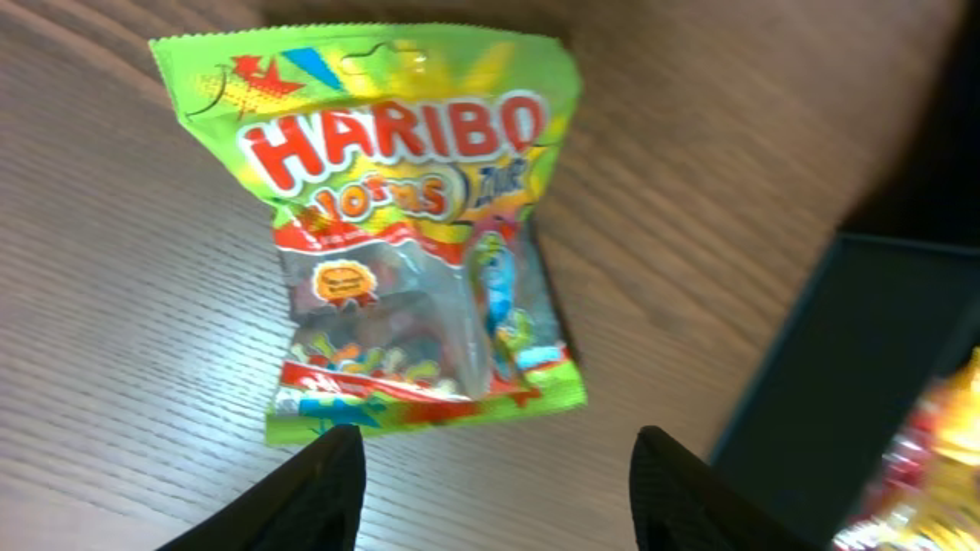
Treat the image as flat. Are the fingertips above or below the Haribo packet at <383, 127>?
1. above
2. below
2.
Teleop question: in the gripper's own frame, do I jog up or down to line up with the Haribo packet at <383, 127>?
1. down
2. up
2.
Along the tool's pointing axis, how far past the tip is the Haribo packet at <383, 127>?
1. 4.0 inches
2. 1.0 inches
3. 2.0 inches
1.
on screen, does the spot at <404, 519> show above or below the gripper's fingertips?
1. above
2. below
2.
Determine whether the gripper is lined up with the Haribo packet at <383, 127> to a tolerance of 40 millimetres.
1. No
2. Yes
1.
